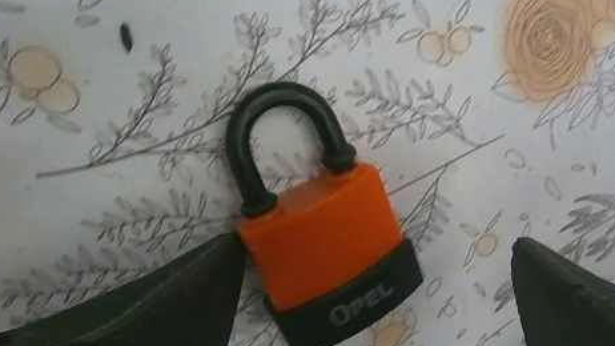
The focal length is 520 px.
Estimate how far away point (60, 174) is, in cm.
12.6
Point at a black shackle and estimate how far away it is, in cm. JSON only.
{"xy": [276, 93], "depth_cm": 14.1}
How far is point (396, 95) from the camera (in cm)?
16.0
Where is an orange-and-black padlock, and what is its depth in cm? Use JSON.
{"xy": [334, 262], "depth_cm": 14.2}
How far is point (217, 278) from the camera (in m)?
0.130
